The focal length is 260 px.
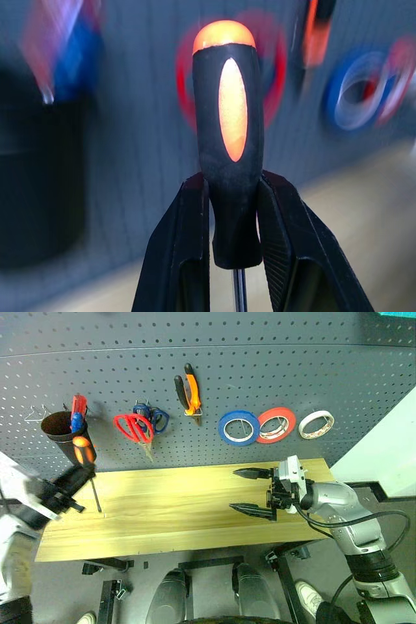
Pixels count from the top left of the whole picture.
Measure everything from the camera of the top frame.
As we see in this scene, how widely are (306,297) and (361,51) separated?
43.4cm

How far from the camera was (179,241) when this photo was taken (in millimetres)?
64

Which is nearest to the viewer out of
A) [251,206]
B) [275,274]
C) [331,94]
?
[275,274]

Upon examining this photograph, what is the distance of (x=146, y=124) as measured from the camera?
275mm

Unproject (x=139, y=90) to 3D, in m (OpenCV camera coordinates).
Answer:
(-0.067, -0.068, 0.254)

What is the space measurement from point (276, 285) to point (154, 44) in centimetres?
23.2

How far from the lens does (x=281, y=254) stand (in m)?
0.066

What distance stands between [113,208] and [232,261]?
0.242 metres

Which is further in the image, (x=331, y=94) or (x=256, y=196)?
(x=331, y=94)

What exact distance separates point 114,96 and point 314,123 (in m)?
0.322

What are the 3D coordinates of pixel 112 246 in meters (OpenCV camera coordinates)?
(-0.125, 0.117, 0.335)

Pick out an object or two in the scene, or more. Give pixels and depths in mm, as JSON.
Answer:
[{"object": "slim screwdriver", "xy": [230, 130], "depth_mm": 87}]

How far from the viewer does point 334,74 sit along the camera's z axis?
14.89 inches

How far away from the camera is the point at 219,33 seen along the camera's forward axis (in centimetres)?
8.7

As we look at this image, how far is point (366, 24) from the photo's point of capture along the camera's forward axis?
14.41 inches

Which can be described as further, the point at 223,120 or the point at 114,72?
the point at 114,72

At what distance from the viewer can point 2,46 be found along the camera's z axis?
183 mm

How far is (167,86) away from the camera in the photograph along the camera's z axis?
0.872 ft
